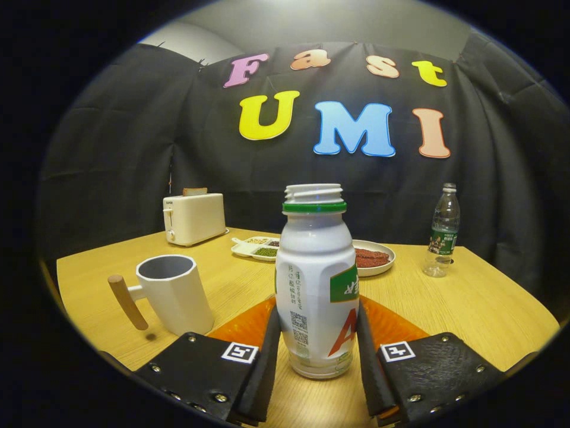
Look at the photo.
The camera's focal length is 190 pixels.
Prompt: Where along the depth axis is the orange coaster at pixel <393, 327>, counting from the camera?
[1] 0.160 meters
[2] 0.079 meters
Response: 2

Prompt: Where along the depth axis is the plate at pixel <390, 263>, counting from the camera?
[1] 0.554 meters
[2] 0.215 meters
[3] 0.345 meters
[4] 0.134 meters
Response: 3

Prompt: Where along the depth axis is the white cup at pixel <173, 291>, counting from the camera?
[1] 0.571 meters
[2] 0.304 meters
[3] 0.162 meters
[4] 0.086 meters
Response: 3

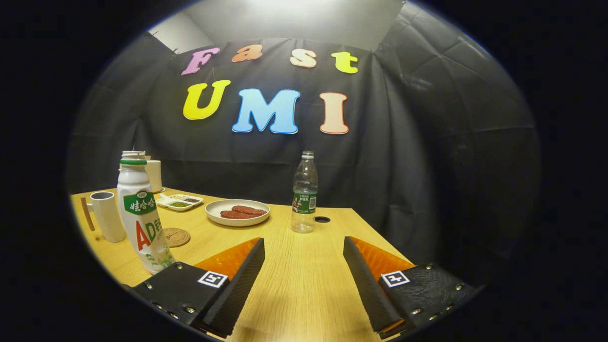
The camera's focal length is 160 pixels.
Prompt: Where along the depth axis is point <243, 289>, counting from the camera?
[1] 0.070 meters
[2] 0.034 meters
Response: 1

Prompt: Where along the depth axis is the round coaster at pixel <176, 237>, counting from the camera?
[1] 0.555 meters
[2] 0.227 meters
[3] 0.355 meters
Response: 2

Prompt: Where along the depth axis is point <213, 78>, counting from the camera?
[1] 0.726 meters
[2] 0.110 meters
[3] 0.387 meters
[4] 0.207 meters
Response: 1

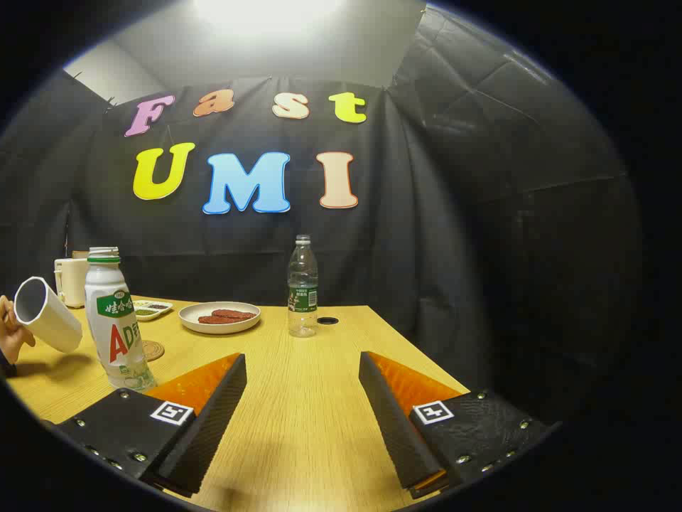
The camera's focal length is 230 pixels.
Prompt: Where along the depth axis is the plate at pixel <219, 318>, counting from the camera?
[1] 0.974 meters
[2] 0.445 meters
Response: 2

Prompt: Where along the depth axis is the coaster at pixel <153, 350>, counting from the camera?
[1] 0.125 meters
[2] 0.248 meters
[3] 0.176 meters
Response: 2

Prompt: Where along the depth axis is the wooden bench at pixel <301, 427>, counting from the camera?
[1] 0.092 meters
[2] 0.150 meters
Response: 2

